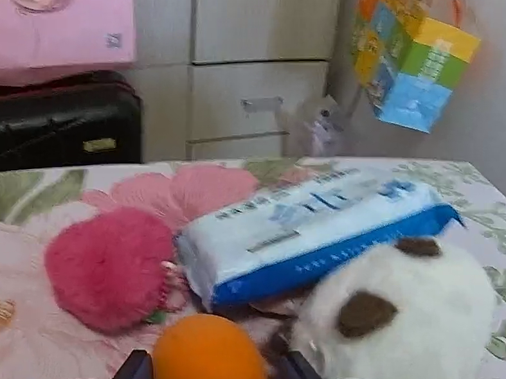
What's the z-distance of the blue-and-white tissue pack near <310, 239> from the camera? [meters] 0.192
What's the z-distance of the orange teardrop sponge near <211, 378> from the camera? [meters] 0.153
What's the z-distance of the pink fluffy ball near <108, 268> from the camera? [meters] 0.194
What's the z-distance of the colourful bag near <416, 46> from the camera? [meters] 0.613
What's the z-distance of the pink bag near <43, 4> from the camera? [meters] 0.668
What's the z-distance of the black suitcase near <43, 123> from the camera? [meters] 0.699
